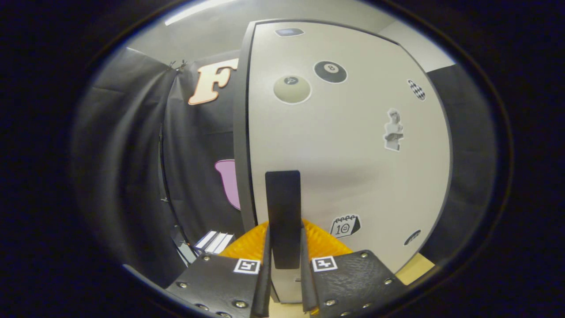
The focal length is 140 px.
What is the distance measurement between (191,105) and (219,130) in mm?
275

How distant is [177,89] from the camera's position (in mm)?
584

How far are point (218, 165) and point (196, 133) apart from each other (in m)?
0.230

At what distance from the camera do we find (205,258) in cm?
6.1

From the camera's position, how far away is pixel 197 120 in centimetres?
60.9

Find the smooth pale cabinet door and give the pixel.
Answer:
(353,168)

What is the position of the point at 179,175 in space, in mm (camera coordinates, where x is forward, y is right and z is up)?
(597, -544, -63)

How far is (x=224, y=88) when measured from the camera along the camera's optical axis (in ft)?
1.989

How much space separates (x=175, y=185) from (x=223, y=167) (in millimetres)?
306

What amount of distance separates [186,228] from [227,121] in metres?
0.705

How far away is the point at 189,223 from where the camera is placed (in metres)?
0.600

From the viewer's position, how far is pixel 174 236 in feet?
1.786

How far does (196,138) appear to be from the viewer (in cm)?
61.3

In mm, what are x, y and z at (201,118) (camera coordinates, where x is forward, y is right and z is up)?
(610, -423, 271)

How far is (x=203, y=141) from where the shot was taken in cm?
61.6
